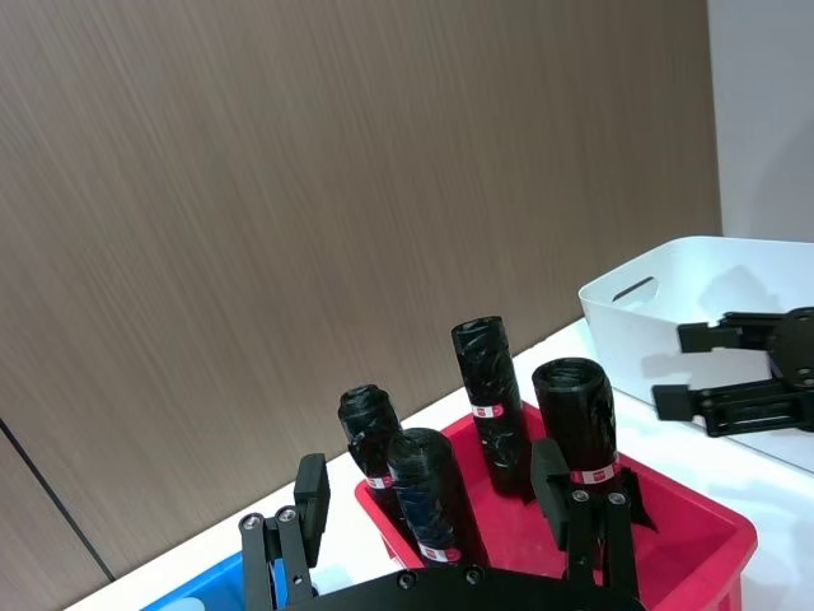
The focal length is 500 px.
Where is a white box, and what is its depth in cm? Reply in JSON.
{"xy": [696, 279], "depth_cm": 61.9}
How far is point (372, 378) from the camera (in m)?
0.610
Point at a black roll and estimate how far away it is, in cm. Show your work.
Position in the image: (430, 489)
Edge pixels: (403, 511), (465, 491)
Apparent span = √((465 − 403)² + (511 − 491)²) = 65 px
Actual span ≈ 3.9 cm
Distance = focal length × actual span / apparent span = 500 × 3.9 / 65 = 30.0 cm
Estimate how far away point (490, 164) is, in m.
0.631
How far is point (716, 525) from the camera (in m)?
0.308
